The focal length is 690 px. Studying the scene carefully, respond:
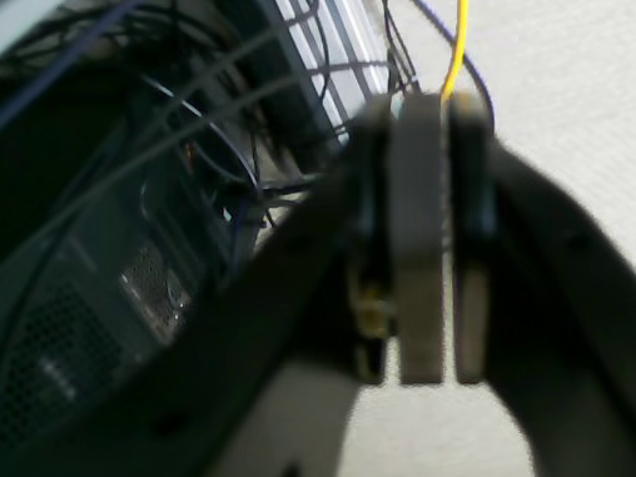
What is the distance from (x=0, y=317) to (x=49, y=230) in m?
0.066

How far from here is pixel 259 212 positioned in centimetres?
69.1

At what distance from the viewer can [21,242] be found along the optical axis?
17.85 inches

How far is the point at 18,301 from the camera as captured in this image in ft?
1.415

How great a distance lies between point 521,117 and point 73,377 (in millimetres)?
432

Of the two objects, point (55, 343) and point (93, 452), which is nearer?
point (93, 452)

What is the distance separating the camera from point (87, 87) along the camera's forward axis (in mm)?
613

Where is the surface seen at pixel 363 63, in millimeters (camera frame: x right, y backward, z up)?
(42, -609, 158)

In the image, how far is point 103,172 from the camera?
523mm

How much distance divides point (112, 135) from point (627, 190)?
19.23 inches

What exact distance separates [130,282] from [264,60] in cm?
22.5

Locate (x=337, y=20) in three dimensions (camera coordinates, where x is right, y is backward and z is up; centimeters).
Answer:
(1.8, -59.1, 19.0)

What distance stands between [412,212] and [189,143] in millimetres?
564

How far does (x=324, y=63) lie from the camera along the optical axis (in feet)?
2.005

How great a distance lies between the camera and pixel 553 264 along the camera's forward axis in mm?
77

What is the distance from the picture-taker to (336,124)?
649 millimetres

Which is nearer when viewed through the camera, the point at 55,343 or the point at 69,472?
the point at 69,472

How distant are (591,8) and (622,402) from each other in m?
0.585

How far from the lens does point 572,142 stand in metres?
0.643

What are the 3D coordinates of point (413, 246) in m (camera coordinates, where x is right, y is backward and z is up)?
(0.013, -0.090, -0.001)

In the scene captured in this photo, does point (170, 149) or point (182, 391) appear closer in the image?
point (182, 391)
